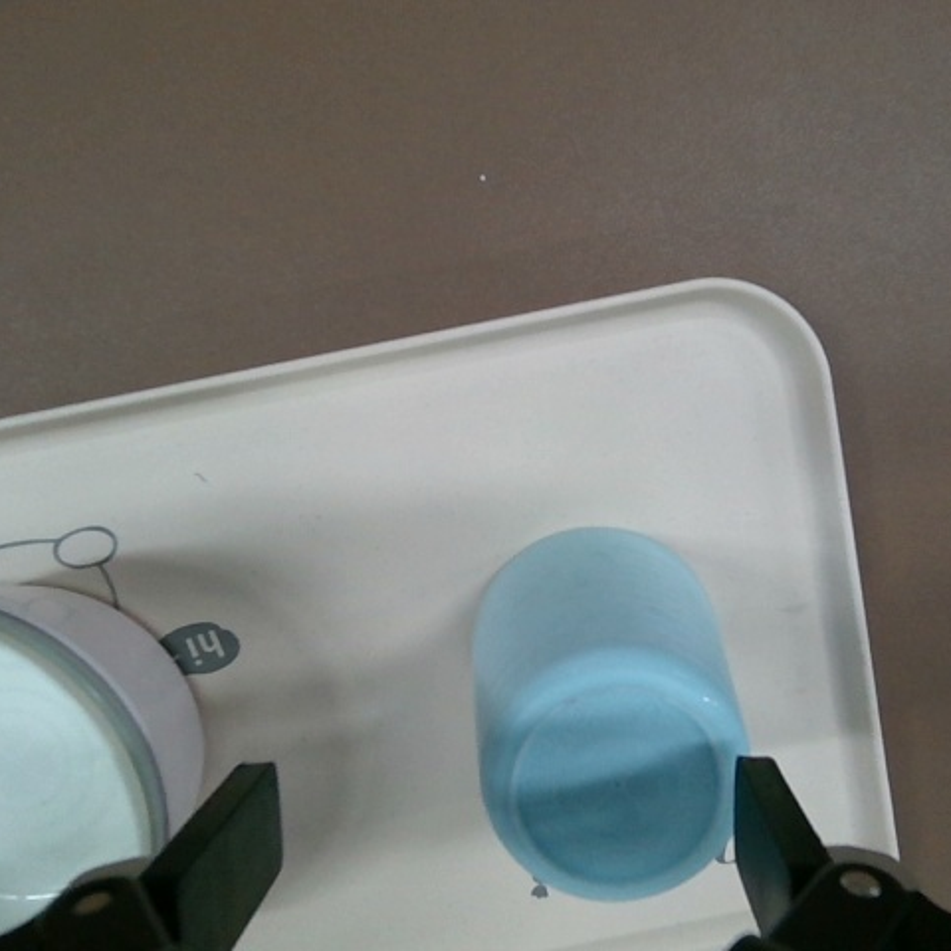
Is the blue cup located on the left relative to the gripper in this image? no
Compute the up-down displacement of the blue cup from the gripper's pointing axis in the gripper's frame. up by 0.012 m
